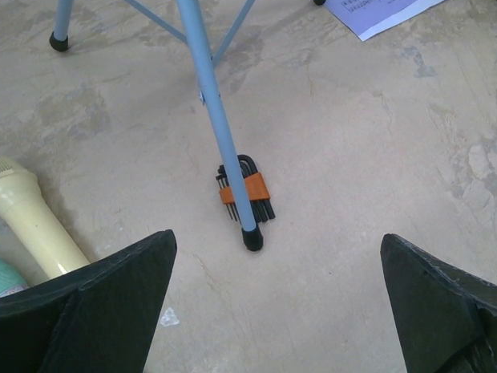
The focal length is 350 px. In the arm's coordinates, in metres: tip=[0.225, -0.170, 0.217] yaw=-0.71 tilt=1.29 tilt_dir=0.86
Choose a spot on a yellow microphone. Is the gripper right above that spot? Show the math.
Yellow microphone: pixel (3, 182)
Going straight down, the gripper lands at: (283, 300)
Gap right in the image ≈ -0.268 m
Gap up in the image ≈ 0.098 m
Image right, in the arm's axes = (cos(yaw), sin(yaw)) = (cos(-0.71), sin(-0.71)) = (0.758, -0.652)
Image up, in the arm's axes = (-sin(yaw), cos(yaw)) = (0.652, 0.758)
Move = gap right * image right + gap up * image up = -0.268 * (0.758, -0.652) + 0.098 * (0.652, 0.758) = (-0.139, 0.249) m
New position = tip + move = (0.225, -0.170) + (-0.139, 0.249) = (0.086, 0.079) m
Distance to move = sqrt((-0.139)^2 + 0.249^2) = 0.285 m
Lined up (within 0.02 m)? 0.285 >= 0.02, so no
